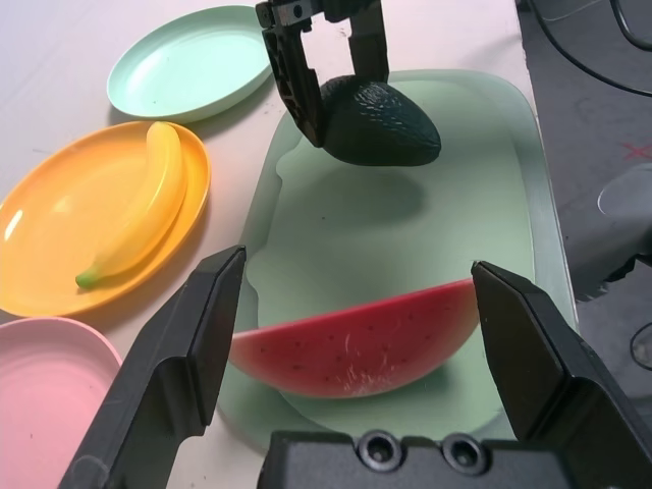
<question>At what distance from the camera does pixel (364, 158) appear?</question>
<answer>26.5 cm.</answer>
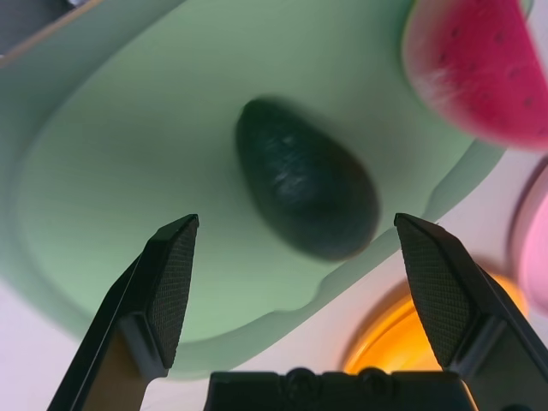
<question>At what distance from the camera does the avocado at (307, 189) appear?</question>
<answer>17.4 cm.</answer>
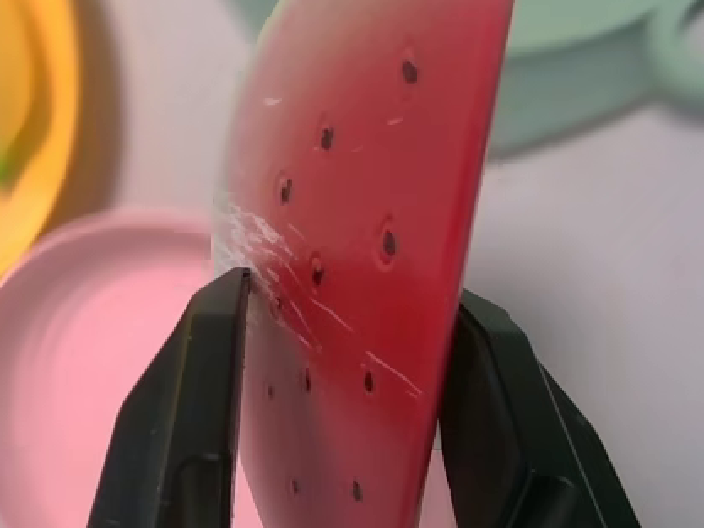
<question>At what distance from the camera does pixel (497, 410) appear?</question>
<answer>9.3 cm.</answer>
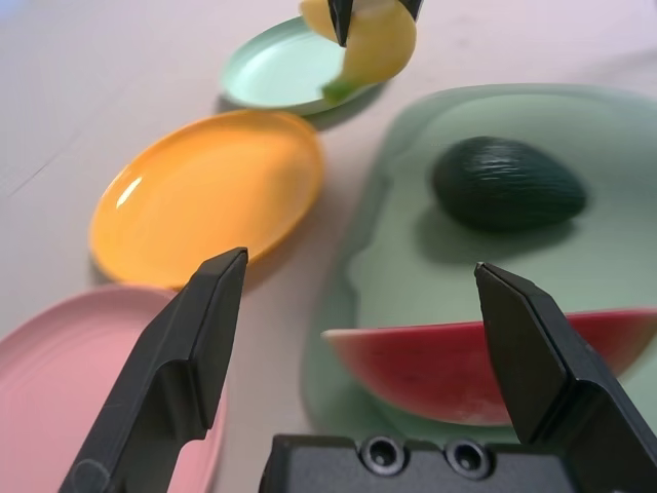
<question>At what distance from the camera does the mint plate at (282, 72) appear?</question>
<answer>44.1 cm.</answer>
